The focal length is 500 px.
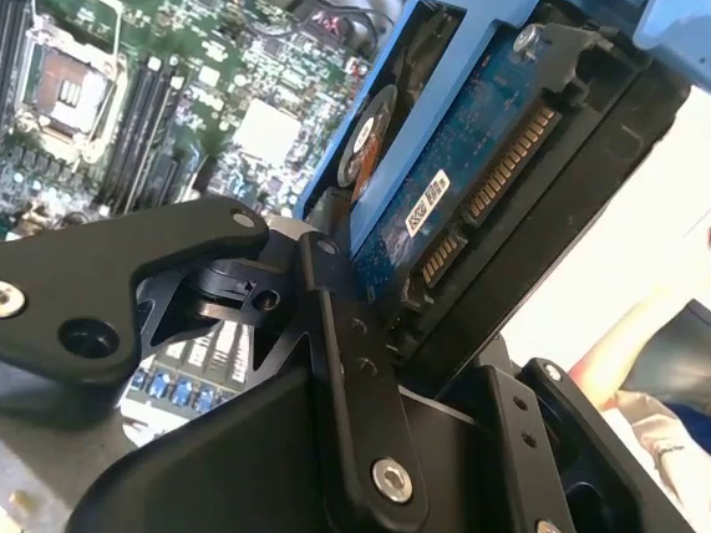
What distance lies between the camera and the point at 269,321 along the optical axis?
112mm

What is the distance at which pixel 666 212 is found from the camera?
1.652 feet

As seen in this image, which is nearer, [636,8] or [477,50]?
[636,8]

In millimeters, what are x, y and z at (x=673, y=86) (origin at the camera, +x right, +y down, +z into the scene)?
(51, -29, 78)

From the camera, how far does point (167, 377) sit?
42.3cm

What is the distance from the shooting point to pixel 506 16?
10.3cm

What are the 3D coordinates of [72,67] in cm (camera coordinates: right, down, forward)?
(-23.1, -16.2, 39.9)

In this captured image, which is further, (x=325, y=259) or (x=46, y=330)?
(x=325, y=259)

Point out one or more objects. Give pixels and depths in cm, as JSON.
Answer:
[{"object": "disk", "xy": [488, 173], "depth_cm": 9.7}]

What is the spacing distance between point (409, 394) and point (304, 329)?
0.024 meters

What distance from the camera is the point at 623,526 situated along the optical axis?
0.089 m

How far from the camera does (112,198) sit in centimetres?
45.8

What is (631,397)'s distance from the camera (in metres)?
0.863

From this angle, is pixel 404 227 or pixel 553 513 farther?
pixel 404 227

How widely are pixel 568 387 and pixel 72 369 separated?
10.4 centimetres

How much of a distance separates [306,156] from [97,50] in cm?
18.6

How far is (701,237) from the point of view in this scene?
52.4 centimetres

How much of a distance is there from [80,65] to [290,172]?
190mm
